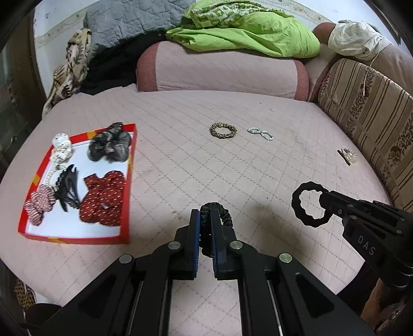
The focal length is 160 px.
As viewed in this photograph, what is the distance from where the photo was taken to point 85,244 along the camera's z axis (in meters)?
0.17

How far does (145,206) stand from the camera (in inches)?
9.04

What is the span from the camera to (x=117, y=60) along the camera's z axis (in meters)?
0.49

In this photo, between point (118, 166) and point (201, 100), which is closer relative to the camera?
point (118, 166)

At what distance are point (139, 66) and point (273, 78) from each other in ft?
1.91

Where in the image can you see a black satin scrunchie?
(223, 212)

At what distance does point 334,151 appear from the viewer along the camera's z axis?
362 millimetres

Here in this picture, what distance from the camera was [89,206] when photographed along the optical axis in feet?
0.59

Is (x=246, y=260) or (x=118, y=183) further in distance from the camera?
(x=118, y=183)

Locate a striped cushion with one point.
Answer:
(366,114)

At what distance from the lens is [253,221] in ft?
0.73

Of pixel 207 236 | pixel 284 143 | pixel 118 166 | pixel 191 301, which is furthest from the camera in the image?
pixel 284 143

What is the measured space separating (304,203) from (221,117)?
11.72 inches

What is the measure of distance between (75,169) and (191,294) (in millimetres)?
308

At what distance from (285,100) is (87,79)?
946 mm

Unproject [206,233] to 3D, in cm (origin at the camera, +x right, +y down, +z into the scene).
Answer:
(0.1, 4.3, 10.7)

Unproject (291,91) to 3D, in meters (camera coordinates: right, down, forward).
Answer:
(0.404, -0.379, 0.590)

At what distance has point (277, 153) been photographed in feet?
1.10

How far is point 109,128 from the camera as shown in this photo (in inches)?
11.06

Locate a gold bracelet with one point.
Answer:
[223, 130]

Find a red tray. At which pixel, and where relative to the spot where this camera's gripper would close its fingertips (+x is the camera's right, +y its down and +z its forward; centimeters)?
(128, 191), offset (-12.1, -0.5, 9.8)

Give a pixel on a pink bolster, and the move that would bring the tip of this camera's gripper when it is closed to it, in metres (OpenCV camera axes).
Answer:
[219,69], offset (0.056, -0.444, 0.406)

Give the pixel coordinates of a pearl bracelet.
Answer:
(258, 130)
